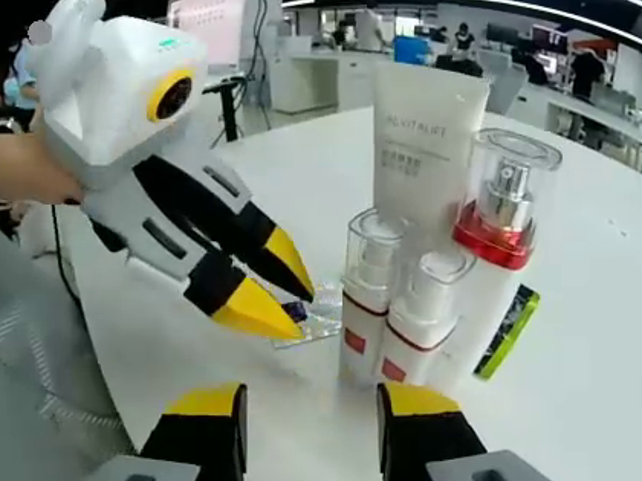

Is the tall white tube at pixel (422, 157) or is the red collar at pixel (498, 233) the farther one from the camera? the tall white tube
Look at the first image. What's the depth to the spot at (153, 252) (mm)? 135 millimeters
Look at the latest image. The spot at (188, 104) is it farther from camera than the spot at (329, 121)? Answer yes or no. no
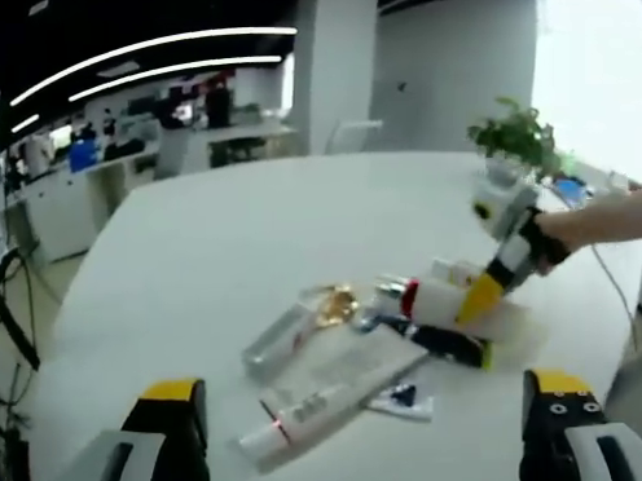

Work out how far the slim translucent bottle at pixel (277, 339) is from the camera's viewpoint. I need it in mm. 245 millimeters
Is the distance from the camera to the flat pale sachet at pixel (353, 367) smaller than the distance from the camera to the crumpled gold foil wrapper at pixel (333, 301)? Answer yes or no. yes
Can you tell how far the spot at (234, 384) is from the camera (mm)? 226 millimeters
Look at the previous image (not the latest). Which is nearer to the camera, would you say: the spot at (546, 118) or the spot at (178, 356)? the spot at (178, 356)
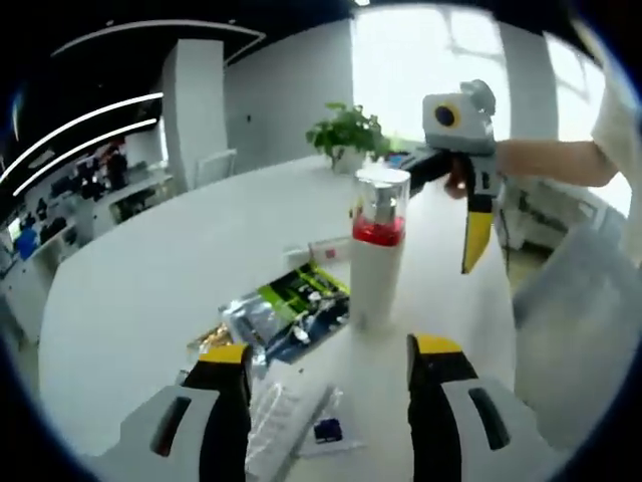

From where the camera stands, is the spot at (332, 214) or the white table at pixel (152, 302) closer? the white table at pixel (152, 302)
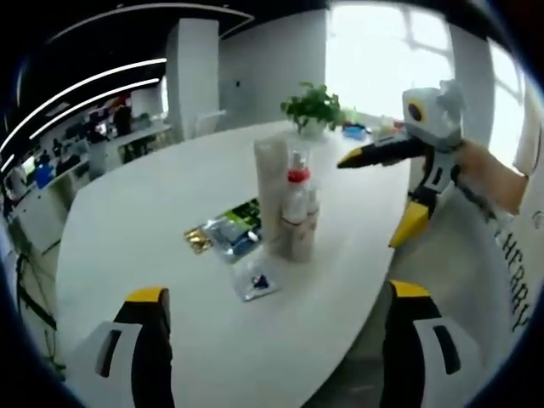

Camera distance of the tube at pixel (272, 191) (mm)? 231 millimeters
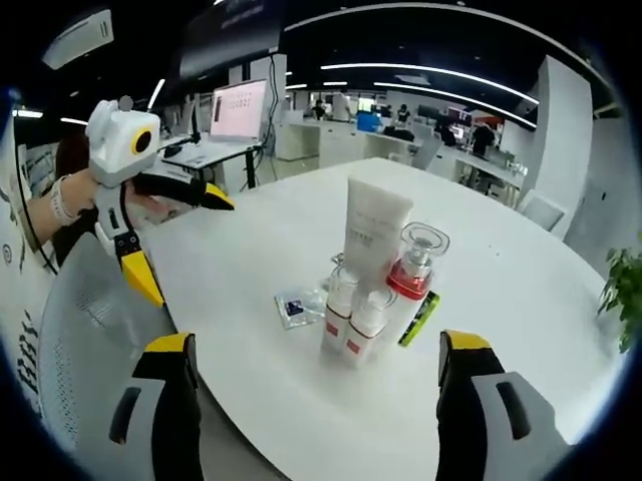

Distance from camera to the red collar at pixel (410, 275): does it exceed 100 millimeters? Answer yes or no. yes
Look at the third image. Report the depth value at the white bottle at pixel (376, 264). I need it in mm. 160 millimeters
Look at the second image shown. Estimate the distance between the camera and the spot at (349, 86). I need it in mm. 2707 millimeters
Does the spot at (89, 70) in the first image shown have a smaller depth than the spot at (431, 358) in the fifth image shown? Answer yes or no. yes
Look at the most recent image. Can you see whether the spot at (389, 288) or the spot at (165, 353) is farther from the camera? the spot at (389, 288)
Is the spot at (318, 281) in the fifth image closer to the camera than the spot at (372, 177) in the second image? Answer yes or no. yes
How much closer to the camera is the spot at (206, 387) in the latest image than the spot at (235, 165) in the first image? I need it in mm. 346 millimeters
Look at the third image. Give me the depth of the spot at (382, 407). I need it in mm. 141 millimeters
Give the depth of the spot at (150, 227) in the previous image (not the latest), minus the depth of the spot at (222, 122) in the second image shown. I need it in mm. -2928 millimeters
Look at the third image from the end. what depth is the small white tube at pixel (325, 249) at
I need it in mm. 327 millimeters
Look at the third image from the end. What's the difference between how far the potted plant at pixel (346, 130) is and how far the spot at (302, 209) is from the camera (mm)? 274 millimeters
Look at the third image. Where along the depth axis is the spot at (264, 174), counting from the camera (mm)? 1037 millimeters
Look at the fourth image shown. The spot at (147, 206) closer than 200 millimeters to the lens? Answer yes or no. no
